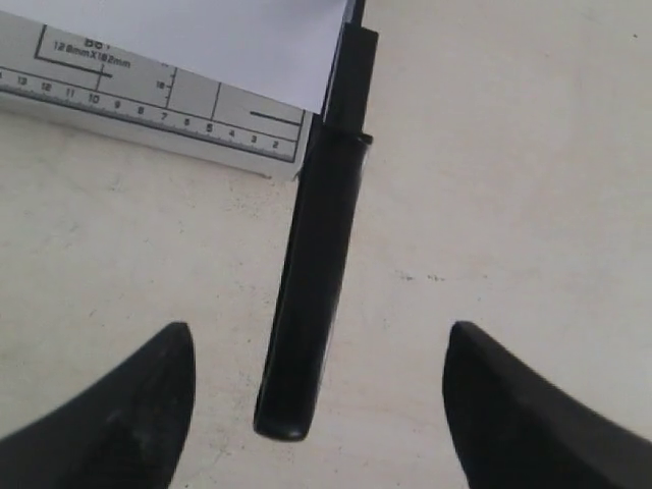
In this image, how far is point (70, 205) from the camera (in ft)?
0.828

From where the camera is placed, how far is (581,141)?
0.961 ft

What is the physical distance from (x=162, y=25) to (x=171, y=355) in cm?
17.8

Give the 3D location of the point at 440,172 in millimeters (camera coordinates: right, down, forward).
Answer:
(65, -28, 280)

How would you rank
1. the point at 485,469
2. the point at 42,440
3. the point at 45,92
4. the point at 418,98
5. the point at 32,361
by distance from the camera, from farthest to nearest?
the point at 418,98, the point at 32,361, the point at 45,92, the point at 485,469, the point at 42,440

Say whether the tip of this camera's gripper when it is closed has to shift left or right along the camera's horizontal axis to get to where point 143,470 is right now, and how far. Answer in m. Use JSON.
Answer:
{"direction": "left", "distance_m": 0.031}

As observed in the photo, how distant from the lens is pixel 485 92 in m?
0.288

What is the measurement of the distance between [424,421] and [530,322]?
8.0cm

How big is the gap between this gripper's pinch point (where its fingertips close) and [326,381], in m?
0.149

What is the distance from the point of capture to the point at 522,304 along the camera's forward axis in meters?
0.279

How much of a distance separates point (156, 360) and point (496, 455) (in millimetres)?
65

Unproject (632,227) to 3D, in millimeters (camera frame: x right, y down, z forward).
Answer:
(178, 3, 293)

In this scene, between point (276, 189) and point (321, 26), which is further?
point (276, 189)

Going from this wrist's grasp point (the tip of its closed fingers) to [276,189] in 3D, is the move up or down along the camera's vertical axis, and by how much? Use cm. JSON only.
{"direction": "up", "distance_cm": 4.9}

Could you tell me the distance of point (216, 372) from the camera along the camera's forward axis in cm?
25.3

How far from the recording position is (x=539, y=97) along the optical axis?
0.957 feet

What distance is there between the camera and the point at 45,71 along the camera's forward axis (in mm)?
219

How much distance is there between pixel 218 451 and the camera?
0.819 ft

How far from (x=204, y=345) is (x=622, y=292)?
0.768ft

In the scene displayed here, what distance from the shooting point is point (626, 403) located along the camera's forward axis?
28.2 centimetres

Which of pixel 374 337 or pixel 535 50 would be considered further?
pixel 535 50

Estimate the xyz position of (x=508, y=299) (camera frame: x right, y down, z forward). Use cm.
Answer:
(10.2, 4.2, 27.9)

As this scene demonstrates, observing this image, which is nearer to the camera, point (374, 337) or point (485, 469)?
point (485, 469)

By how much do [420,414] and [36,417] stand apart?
0.620 feet

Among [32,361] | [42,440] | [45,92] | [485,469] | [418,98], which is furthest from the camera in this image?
[418,98]

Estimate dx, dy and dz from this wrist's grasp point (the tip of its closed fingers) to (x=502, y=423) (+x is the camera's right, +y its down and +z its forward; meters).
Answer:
(0.032, 0.003, -0.031)

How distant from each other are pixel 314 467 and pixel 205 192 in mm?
151
